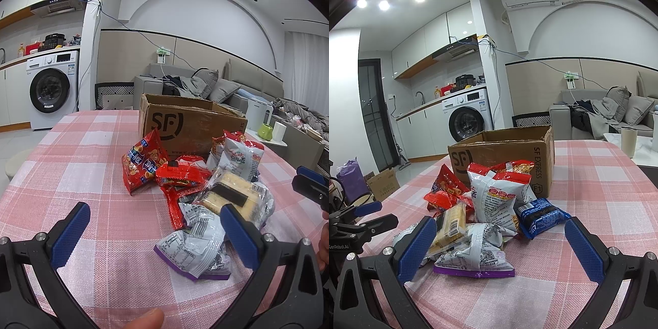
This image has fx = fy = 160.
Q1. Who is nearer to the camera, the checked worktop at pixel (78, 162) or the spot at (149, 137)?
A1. the spot at (149, 137)

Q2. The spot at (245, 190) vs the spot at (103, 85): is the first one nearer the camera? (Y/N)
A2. Y

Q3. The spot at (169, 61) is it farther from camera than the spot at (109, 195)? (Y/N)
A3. Y

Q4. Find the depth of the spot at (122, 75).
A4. 213.3 cm

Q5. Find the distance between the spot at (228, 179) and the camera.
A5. 17.6 cm

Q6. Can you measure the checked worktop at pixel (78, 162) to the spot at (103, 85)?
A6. 230.6 cm

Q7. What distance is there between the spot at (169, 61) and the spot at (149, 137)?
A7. 257.1 cm

